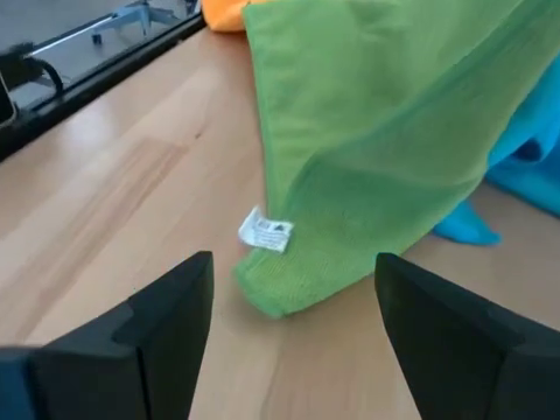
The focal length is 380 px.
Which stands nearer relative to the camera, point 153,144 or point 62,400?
point 62,400

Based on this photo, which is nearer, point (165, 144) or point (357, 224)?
point (357, 224)

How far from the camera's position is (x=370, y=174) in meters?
0.171

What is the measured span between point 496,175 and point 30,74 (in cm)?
31.6

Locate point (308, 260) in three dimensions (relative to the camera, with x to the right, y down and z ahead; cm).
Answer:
(1.3, 2.4, 18.1)

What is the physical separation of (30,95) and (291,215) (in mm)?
193

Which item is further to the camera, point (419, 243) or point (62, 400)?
point (419, 243)

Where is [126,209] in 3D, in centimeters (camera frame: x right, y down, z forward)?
(-8.3, 0.0, 20.3)

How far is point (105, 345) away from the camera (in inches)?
2.38

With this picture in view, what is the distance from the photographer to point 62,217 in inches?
7.59

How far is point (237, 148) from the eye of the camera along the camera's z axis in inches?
10.12

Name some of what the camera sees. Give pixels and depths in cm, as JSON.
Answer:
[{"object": "teal-blue towel", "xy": [558, 175], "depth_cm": 24.5}]

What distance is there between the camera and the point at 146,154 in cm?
24.0

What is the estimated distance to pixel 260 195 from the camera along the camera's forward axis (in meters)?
0.225

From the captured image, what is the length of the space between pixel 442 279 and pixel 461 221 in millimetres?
148

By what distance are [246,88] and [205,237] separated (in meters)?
0.175

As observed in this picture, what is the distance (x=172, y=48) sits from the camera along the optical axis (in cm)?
37.2

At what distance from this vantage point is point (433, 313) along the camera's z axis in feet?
0.255
